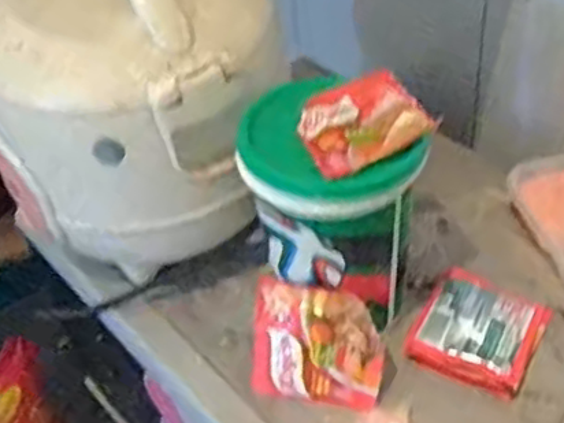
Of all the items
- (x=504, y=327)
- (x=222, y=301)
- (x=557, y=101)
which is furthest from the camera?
(x=557, y=101)

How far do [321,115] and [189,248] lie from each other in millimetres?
155

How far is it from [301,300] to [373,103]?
0.430 ft

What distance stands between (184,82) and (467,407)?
267 millimetres

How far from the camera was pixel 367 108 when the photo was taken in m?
0.498

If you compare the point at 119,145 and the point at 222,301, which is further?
the point at 222,301

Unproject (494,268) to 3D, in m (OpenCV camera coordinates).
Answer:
(0.161, 0.043, 0.607)

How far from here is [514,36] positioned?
71.9cm

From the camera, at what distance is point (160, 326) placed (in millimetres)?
606

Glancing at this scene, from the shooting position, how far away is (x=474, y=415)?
504mm

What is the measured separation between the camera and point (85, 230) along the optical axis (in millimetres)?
563

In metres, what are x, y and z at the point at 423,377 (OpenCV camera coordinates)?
(0.093, 0.108, 0.526)

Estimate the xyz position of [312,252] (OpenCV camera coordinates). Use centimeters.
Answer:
(1.9, 2.5, 48.8)

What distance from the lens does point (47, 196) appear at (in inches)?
21.35

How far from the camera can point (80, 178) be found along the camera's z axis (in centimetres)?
52.6

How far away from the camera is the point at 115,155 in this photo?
1.647ft

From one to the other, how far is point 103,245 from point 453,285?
0.811ft

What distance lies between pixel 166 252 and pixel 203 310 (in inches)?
1.97

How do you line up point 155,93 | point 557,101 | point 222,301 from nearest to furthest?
point 155,93 < point 222,301 < point 557,101

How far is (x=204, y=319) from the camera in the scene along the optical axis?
58.5 centimetres

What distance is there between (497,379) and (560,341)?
6.5 cm

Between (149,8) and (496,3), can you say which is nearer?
(149,8)
